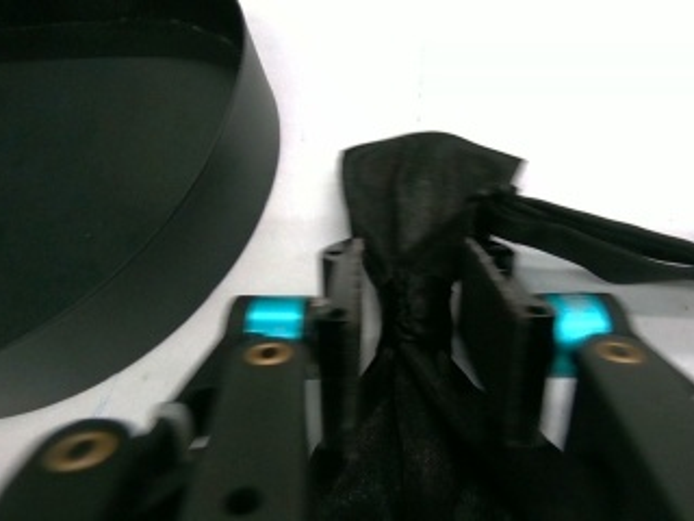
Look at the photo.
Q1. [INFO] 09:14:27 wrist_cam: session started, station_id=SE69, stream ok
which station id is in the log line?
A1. The station id is SE69.

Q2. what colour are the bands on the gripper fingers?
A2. They're bright teal.

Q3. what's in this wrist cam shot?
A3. A two-finger gripper around a bunched piece of black fabric on a white surface, with part of a dark round-cornered container at the left.

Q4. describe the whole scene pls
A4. Two dark gripper fingers with teal bands and brass-coloured fittings come in from the bottom, with gathered black fabric between them. A strap-like strip of the fabric runs off to the right over a white surface. A dark tray-like container with a curved wall fills the upper left.

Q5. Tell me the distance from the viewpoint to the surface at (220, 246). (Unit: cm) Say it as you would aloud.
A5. Twelve centimetres

